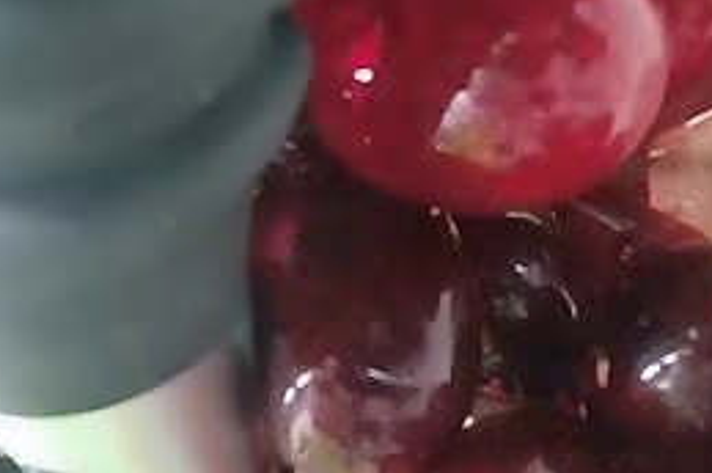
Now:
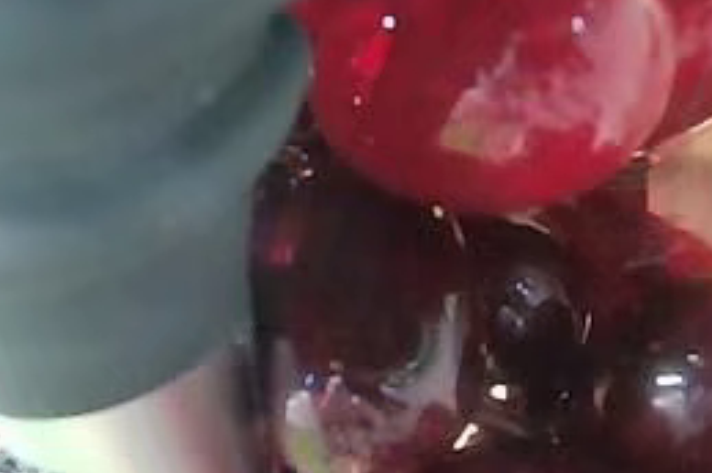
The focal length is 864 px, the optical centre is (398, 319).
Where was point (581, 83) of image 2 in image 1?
moved
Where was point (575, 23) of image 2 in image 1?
moved
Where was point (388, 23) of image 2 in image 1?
moved
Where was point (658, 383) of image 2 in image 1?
moved
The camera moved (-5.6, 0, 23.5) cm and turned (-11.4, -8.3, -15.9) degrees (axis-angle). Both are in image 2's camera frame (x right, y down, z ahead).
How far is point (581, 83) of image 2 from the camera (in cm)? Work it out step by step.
Match in image 1: it moved, so can't triangulate
Estimated depth ≈ 6.4 cm
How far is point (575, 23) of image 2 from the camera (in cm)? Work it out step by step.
Match in image 1: it moved, so can't triangulate
Estimated depth ≈ 6.2 cm
